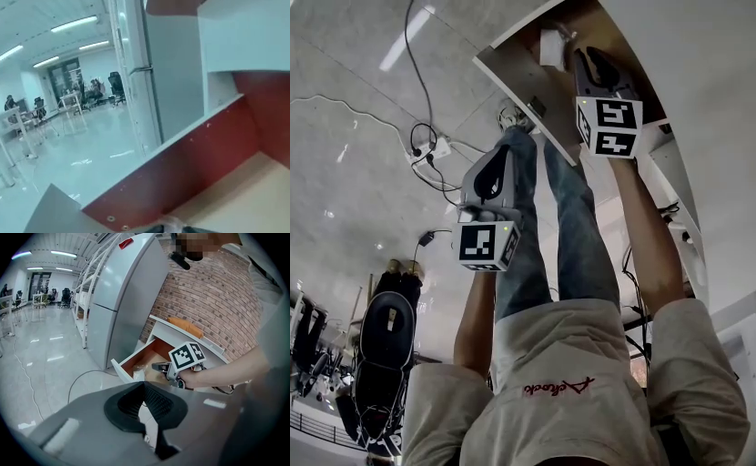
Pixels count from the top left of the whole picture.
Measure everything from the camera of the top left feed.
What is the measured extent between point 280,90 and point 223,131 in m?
0.07

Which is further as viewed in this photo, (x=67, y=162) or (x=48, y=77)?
(x=48, y=77)

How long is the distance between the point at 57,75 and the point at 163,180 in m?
5.54

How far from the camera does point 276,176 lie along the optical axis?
0.12m

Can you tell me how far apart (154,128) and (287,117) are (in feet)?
1.41

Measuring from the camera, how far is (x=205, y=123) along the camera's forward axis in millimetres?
148

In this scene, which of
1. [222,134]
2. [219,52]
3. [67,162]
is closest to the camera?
[219,52]

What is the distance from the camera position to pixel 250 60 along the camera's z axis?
0.09 m

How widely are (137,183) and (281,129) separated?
176 millimetres

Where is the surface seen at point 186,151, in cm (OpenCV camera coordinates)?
(4.6, 3.8, 15.3)

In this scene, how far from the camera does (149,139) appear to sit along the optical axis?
527 mm

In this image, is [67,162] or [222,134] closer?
[222,134]

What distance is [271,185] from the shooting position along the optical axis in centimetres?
11.9

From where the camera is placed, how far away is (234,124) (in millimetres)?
150

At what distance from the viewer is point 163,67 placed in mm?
468

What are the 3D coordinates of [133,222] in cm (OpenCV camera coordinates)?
(-2.2, 14.6, 17.2)

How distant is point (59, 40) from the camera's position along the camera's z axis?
14.343 ft

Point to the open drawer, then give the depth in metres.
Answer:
(192, 162), 0.156 metres
